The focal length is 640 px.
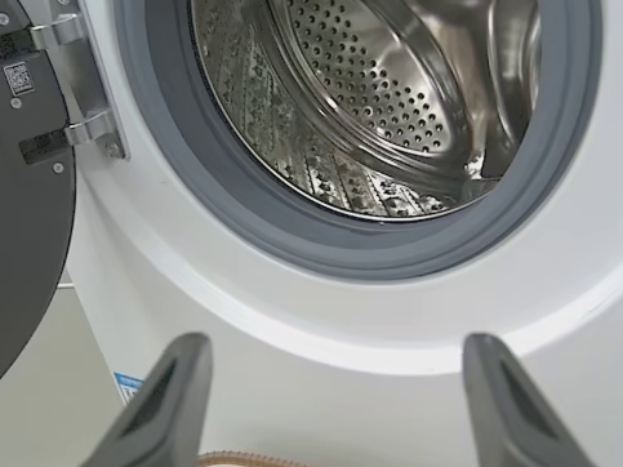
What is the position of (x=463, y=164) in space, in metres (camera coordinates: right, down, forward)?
(0.195, -0.089, 0.834)

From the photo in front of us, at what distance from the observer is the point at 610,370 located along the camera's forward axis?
0.433 m

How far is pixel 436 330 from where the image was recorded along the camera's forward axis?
19.79 inches

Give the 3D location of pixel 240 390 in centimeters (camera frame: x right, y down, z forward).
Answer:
(-7.2, 15.5, 62.4)

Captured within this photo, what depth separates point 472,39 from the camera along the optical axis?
2.504 ft

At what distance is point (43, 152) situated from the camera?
508mm

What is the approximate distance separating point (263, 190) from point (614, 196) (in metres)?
0.289

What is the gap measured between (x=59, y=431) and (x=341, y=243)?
0.567m

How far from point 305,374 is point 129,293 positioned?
0.194 meters

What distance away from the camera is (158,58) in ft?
1.682

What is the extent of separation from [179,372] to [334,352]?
46.5 centimetres

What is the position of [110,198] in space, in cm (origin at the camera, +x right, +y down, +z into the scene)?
(-18.1, -3.2, 58.3)

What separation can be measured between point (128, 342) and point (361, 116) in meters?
0.422

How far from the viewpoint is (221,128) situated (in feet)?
1.885

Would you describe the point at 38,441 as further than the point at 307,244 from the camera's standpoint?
Yes

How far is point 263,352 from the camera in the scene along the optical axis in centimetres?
58.0

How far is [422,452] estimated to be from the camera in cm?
55.6

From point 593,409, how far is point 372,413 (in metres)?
0.189

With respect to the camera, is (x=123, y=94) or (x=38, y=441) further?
(x=38, y=441)

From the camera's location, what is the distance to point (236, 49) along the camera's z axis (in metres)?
0.800
